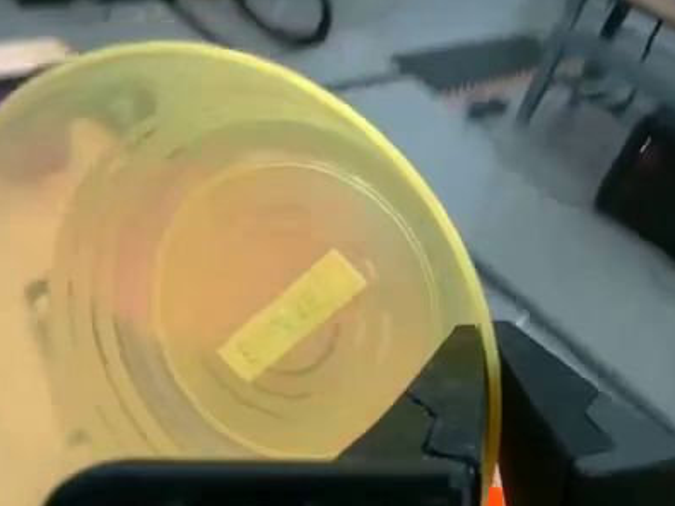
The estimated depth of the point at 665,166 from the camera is 2.009 metres.
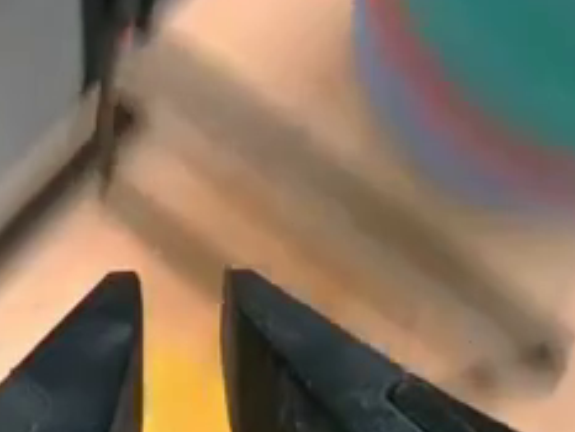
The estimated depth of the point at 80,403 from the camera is 0.065 metres.
